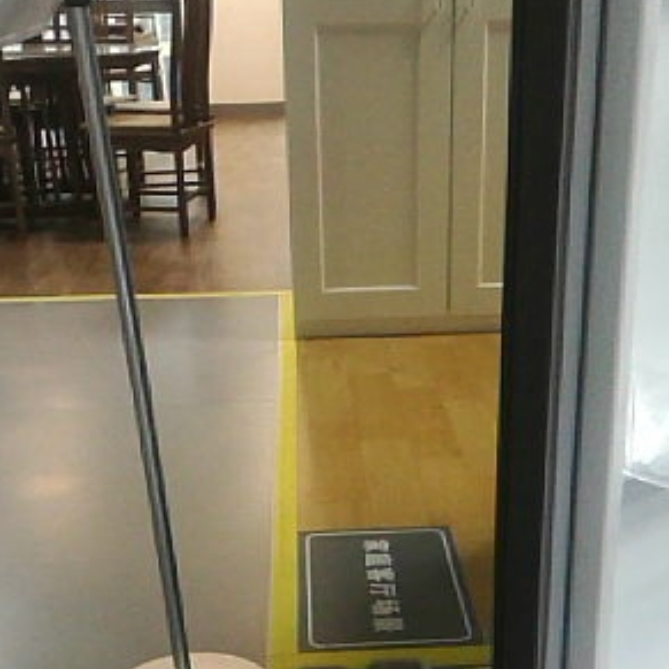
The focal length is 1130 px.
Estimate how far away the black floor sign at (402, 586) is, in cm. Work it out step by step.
Actual size ≈ 28.7 cm
Edge pixels: (302, 590), (463, 585)
Size in pixels = √((463 − 302)² + (590 − 585)²) = 161 px
Depth = focal length × actual size ÷ size in pixels = 1130 × 28.7 ÷ 161 = 201.4 cm
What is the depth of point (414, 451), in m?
2.61
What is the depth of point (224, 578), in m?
2.08
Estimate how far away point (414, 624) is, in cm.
191.1
